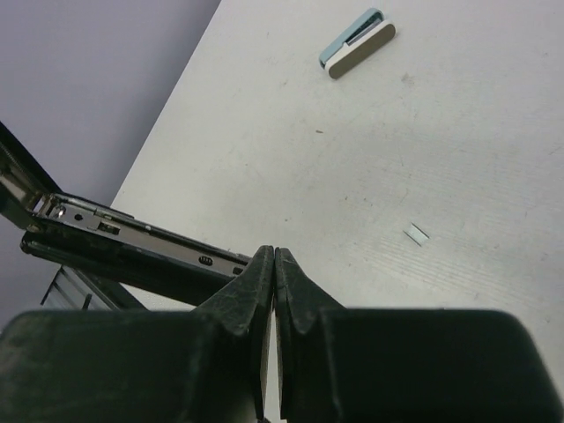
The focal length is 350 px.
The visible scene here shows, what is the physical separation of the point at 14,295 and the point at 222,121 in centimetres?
52.6

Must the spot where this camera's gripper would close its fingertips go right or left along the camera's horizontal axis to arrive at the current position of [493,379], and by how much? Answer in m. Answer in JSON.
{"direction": "right", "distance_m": 0.022}

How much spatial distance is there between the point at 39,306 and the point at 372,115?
0.735m

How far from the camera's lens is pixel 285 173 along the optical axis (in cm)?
48.8

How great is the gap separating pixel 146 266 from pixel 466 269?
29.0cm

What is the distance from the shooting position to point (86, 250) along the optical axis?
180 millimetres

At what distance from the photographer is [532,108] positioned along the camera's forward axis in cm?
34.8

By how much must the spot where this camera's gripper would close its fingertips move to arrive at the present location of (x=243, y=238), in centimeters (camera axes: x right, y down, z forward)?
(-4.8, 2.1, 33.8)

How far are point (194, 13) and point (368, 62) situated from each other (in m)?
0.493

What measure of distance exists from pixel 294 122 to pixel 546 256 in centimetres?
34.3

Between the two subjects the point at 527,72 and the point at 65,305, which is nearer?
the point at 527,72

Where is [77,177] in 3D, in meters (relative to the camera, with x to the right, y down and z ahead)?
(-0.406, -0.065, 0.688)

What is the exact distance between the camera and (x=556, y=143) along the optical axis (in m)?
0.327

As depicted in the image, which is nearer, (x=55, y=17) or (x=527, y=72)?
(x=527, y=72)

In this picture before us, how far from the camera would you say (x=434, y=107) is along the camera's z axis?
1.325 feet

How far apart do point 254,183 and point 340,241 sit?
0.167 meters

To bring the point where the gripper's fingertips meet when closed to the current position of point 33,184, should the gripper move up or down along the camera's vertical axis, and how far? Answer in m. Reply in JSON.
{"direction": "up", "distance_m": 0.031}

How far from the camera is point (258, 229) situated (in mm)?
478

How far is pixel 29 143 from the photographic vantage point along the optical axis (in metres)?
0.611

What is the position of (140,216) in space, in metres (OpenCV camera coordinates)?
(-0.255, 0.011, 0.632)

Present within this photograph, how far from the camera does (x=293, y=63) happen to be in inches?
21.88

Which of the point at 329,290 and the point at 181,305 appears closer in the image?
the point at 329,290

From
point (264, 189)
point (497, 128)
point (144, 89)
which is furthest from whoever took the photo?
point (144, 89)

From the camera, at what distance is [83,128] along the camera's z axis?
2.202 feet

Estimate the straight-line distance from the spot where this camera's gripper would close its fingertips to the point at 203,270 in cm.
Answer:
6.4

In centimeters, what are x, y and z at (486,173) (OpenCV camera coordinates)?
(21.0, -3.8, 35.0)

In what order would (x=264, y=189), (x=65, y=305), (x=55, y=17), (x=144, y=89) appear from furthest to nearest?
(x=144, y=89)
(x=65, y=305)
(x=55, y=17)
(x=264, y=189)
